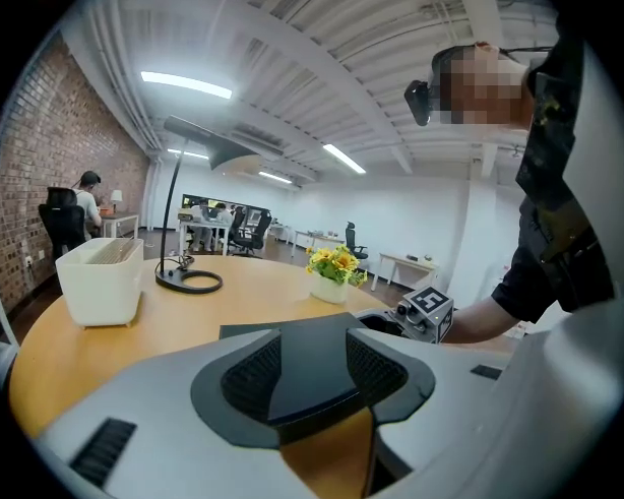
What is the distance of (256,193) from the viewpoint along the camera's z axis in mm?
5117

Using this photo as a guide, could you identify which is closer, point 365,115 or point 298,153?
point 365,115

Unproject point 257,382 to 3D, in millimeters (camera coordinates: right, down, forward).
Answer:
(-35, 86, 78)

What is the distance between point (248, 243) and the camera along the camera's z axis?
9.349ft

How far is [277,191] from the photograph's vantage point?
540.2 centimetres

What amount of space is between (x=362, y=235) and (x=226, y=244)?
3207 mm

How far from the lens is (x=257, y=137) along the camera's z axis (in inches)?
122.55

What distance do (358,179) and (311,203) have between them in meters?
1.809

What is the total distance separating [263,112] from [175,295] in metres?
3.350

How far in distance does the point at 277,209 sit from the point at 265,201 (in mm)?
540

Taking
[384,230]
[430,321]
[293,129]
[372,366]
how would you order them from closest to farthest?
1. [372,366]
2. [430,321]
3. [293,129]
4. [384,230]

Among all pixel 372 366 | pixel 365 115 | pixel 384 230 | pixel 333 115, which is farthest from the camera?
pixel 384 230

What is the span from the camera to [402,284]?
3.190 m

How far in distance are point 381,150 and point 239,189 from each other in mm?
4493

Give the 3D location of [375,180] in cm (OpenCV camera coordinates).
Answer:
(166.5, -182.8, 366.3)

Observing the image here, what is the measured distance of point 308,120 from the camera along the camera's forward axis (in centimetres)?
238.5

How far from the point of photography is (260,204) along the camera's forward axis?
522.9 centimetres

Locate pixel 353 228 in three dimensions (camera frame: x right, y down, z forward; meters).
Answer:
(1.123, -0.585, 4.080)

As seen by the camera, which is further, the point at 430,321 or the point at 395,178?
the point at 395,178

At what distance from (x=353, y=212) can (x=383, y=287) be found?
2175 millimetres

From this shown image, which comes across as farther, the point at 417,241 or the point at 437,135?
the point at 417,241

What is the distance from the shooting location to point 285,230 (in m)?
5.695

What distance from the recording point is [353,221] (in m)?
4.161
